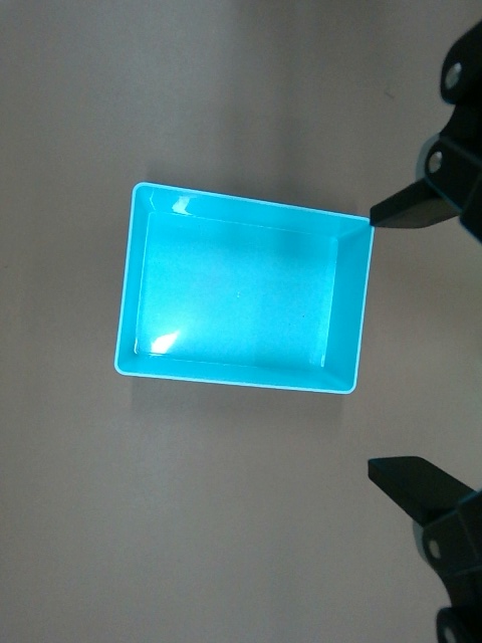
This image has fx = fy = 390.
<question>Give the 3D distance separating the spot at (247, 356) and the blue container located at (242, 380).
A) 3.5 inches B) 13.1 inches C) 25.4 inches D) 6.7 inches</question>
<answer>A</answer>
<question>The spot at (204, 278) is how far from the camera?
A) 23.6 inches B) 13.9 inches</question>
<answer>A</answer>
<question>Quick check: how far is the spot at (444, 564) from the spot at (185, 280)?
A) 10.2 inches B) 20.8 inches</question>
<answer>B</answer>
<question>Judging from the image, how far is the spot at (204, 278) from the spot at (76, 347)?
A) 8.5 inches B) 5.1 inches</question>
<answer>A</answer>
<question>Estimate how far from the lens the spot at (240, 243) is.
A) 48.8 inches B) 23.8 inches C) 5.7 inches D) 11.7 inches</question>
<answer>B</answer>
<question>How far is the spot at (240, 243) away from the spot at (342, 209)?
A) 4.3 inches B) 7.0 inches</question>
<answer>B</answer>
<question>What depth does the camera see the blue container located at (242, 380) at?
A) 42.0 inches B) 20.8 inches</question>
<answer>B</answer>
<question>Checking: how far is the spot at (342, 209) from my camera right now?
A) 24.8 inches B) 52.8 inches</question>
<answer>A</answer>
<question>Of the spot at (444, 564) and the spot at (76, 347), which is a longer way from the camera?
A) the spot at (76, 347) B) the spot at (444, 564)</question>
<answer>A</answer>
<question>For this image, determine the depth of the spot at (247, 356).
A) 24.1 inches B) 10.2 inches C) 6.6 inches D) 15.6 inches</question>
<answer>A</answer>
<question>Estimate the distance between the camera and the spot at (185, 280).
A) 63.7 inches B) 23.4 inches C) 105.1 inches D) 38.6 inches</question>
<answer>B</answer>
